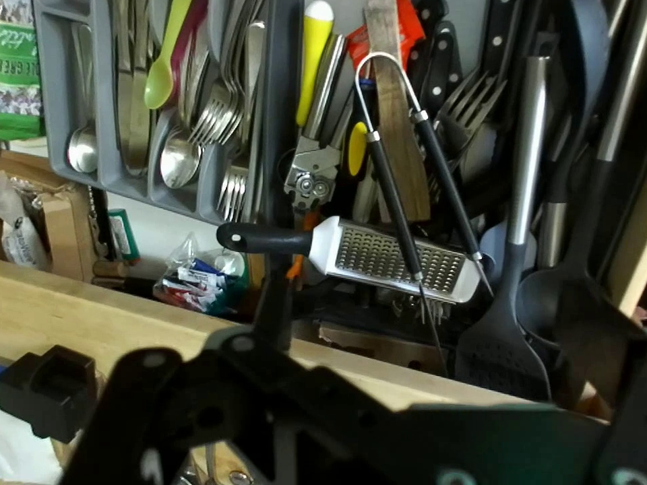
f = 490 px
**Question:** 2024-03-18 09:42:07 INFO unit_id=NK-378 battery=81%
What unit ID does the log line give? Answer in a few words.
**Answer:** NK-378

**Question:** In this picture, how far from the camera is the point at 557,422? Measure in m. Tell me briefly.
**Answer:** That's 0.092 metres.

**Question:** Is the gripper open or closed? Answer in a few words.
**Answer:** Can't tell from this view

**Question:** Depth to the grater located at 376,259, please. Measure in m. Tell me briefly.
**Answer:** The grater located at 376,259 sits about 0.494 metres away.

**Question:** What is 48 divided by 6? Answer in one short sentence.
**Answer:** 48 divided by 6 is 8.

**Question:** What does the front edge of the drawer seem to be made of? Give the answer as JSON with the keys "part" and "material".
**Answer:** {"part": "front edge of the drawer", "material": "wood"}

**Question:** The point at 275,283 is it farther from camera than the point at 5,71? Reply YES or NO.
**Answer:** NO

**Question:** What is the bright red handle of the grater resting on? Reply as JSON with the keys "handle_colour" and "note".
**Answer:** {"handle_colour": "black", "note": "The grater's handle is black, not bright red; it lies across the drawer near the cutlery tray."}

